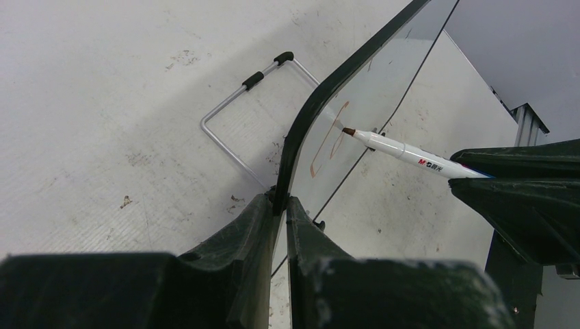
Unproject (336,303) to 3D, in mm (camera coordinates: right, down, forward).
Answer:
(5, 14, 31)

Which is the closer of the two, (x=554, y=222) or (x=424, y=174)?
(x=554, y=222)

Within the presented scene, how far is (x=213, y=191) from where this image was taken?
0.282 meters

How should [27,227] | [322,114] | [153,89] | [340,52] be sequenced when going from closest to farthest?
[322,114] → [27,227] → [153,89] → [340,52]

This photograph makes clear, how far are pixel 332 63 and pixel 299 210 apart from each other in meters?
0.346

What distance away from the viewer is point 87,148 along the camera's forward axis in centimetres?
24.2

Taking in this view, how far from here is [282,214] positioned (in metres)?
0.136

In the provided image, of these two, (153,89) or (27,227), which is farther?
(153,89)

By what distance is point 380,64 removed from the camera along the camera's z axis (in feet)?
0.507

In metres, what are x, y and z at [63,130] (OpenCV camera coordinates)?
(-0.183, -0.031, 0.238)

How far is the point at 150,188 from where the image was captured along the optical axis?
256 millimetres

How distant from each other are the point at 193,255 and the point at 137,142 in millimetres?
222

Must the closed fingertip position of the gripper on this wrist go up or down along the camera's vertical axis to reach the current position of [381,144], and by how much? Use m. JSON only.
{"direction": "up", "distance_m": 0.030}

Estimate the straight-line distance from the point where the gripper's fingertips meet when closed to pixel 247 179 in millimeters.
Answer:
157

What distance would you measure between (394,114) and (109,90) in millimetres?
365

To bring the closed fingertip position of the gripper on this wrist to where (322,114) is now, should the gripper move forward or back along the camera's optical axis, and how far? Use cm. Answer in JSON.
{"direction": "back", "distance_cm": 3.5}

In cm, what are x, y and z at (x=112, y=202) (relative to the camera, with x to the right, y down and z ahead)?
(-14.3, 2.8, 23.9)

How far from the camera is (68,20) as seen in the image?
265 millimetres

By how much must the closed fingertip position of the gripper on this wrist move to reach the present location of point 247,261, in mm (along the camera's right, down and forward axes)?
(-4, 5, -79)

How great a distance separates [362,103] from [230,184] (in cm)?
16.5

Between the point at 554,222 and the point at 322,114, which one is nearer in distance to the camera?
the point at 322,114

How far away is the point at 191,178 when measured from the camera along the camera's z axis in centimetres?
27.6

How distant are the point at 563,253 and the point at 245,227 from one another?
0.627 feet

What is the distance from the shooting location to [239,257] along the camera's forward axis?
72 millimetres

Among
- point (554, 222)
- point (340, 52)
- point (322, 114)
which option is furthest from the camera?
point (340, 52)

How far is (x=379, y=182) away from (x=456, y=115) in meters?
0.262

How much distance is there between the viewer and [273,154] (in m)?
0.325
